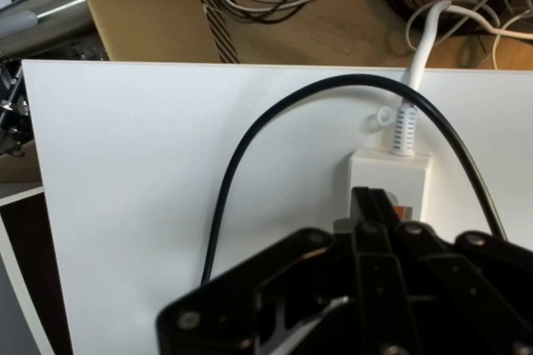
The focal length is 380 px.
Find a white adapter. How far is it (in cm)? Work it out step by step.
Pixel: (384, 170)
Edges: (349, 180), (427, 188)
Size in the image = sqrt((427 - 349)^2 + (188 - 180)^2) = 78 px
Physical size: about 4.7 cm
Distance = focal length * physical size / size in the image = 380 * 4.7 / 78 = 22.9 cm
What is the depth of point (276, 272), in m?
0.10
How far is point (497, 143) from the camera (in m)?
0.23
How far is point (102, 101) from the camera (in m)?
0.34
